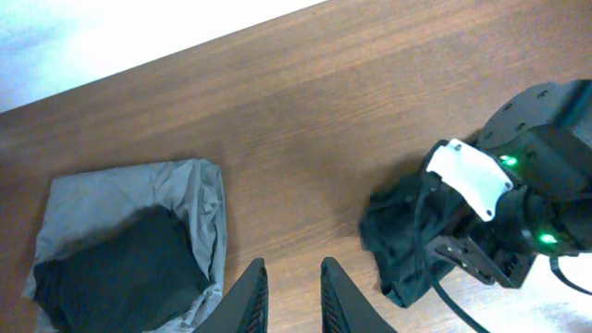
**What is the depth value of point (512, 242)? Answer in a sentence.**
The camera sees point (512, 242) at a depth of 257 millimetres.

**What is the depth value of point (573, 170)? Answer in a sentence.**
The camera sees point (573, 170) at a depth of 184 millimetres.

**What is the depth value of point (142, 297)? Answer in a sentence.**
The camera sees point (142, 297) at a depth of 398 millimetres.

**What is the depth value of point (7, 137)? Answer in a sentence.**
The camera sees point (7, 137) at a depth of 570 millimetres.

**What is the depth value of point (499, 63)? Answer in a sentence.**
The camera sees point (499, 63) at a depth of 506 millimetres.

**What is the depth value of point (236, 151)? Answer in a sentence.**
The camera sees point (236, 151) at a depth of 519 millimetres.

